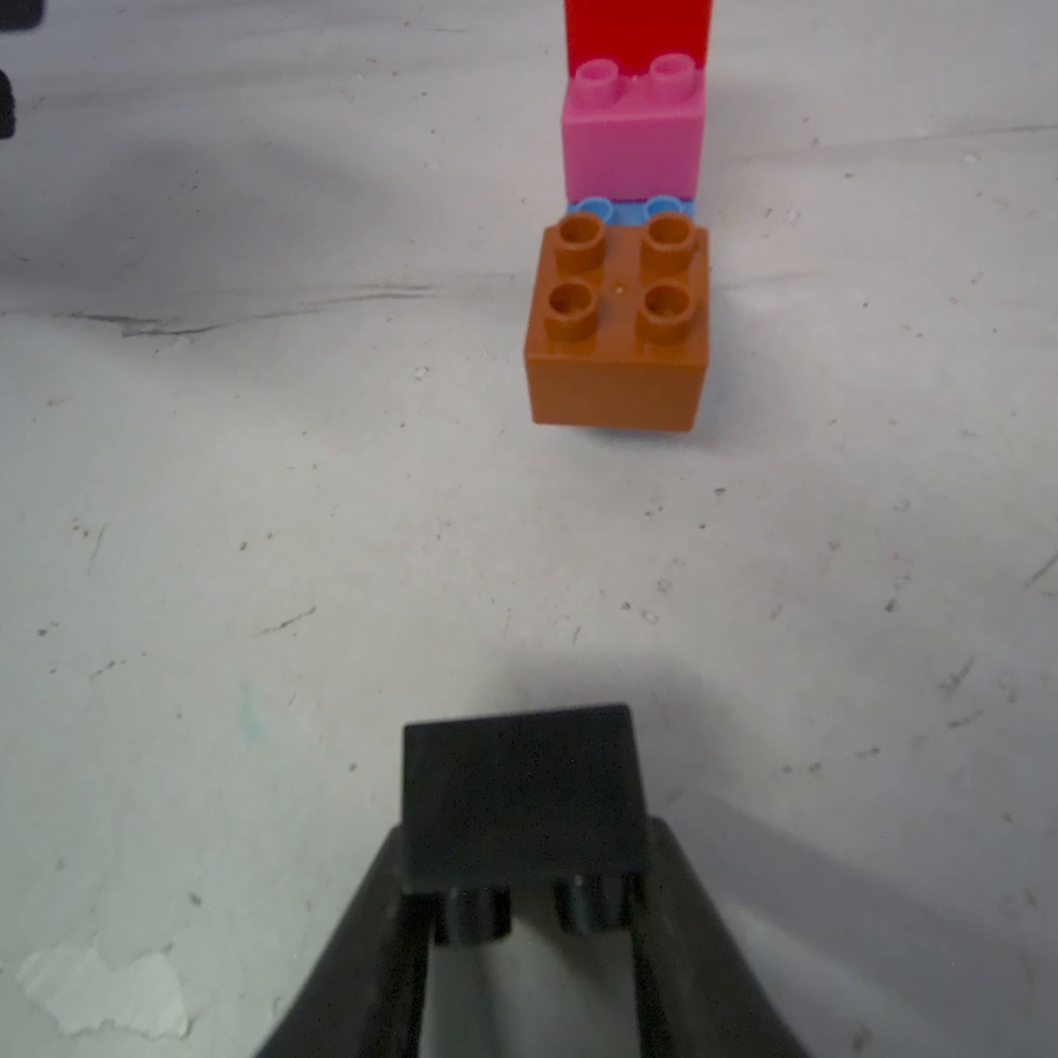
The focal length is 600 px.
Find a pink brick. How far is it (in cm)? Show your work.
Location: (630, 119)
Opposite edges: (562, 129), (702, 125)
Size in pixels = √((702 - 562)² + (129 - 125)²) = 140 px
Real size ≈ 3.1 cm
Depth = focal length × real size / size in pixels = 600 × 3.1 / 140 = 13.3 cm
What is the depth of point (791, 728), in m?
0.107
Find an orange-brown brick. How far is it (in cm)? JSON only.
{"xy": [618, 324], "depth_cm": 10.4}
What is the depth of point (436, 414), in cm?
14.8
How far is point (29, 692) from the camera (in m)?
0.127
